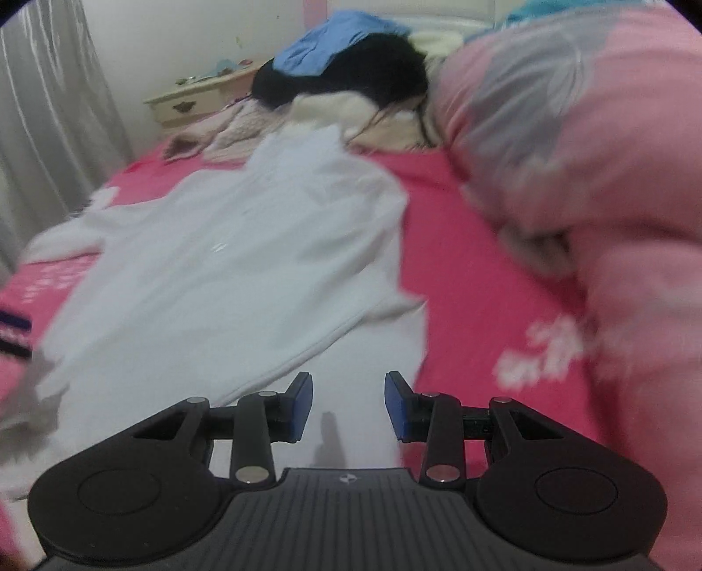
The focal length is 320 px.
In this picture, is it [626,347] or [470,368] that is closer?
[626,347]

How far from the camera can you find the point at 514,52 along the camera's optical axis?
20.0 cm

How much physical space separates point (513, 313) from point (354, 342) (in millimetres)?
132

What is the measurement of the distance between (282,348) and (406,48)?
0.523 m

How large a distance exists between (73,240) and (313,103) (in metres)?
0.451

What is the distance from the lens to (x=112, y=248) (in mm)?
350

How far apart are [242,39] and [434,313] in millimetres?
1663

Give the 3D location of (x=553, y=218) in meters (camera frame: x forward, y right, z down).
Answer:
(0.225, 0.165, -0.067)

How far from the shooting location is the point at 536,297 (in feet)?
0.825

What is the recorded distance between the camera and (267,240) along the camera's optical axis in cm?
32.7

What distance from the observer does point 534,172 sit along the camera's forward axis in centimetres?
21.5

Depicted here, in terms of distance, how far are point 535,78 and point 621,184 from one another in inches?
4.33

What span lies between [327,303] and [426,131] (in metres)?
0.379

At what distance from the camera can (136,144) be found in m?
1.240

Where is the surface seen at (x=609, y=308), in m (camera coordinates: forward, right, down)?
(0.184, 0.188, 0.006)

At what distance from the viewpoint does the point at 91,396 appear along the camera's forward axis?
0.218 meters

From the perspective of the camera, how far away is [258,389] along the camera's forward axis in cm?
21.3

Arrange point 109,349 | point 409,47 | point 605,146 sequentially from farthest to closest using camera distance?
point 409,47 → point 109,349 → point 605,146

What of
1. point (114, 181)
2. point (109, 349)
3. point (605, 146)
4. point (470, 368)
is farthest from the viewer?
point (114, 181)

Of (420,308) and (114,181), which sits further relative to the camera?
(114,181)

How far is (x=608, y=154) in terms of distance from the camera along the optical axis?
140 millimetres

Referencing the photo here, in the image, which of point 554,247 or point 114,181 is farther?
point 114,181

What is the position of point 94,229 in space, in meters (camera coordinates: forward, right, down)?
(0.387, -0.398, -0.111)
